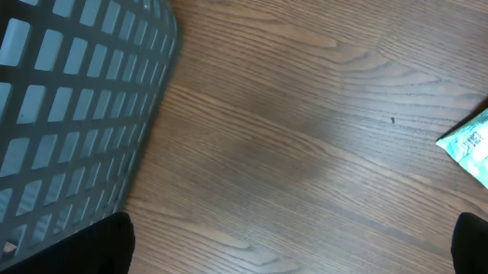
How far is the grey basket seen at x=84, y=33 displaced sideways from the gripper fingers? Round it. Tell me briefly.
Roughly 15 cm to the left for the grey basket.
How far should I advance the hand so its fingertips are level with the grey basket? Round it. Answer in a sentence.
It's 15 cm.
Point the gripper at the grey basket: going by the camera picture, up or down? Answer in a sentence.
Go up to aim at the grey basket.
